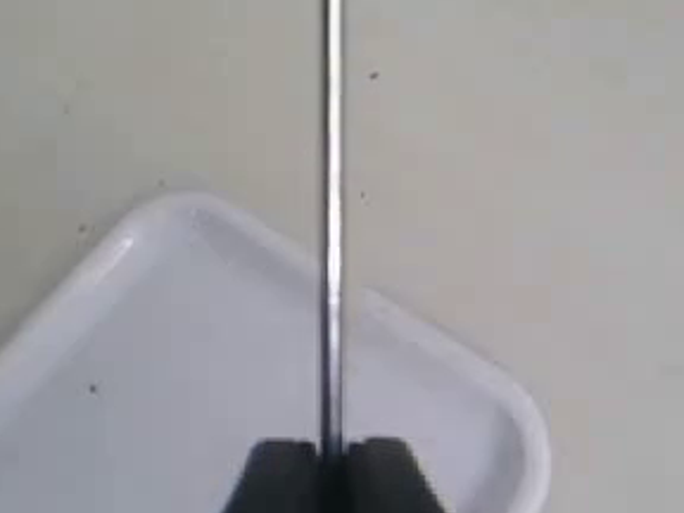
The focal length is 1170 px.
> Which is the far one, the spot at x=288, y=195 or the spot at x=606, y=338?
the spot at x=288, y=195
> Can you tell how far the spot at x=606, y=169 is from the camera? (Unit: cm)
35.3 centimetres
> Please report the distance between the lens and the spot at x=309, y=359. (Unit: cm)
35.7 centimetres
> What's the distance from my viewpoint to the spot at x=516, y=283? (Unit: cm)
34.3 centimetres
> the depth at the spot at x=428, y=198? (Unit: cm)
37.4 centimetres
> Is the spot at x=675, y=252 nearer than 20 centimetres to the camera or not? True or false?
false
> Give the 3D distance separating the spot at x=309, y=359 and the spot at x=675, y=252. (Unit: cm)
11.1 centimetres
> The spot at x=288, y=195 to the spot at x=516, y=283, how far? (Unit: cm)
9.5 centimetres
